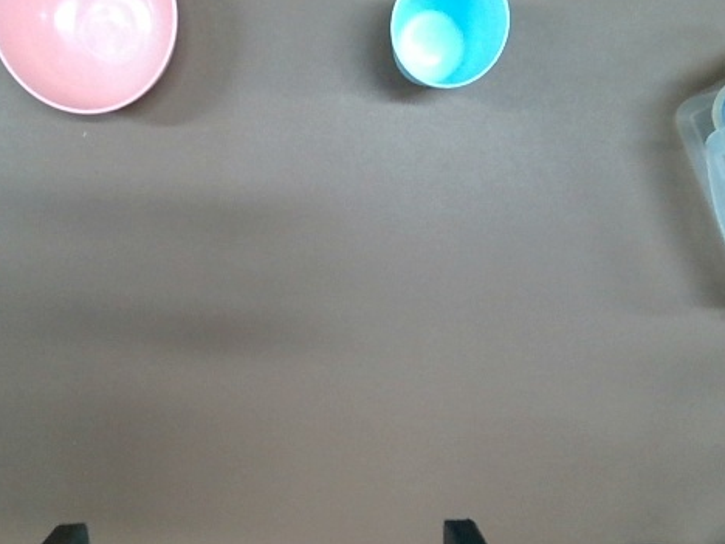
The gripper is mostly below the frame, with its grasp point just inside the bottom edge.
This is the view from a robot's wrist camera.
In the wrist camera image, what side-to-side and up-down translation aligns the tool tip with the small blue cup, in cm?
Right 12.2 centimetres / up 24.7 centimetres
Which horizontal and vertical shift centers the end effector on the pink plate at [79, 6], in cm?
Left 16.0 centimetres / up 25.5 centimetres
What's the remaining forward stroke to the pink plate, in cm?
Approximately 32.0 centimetres
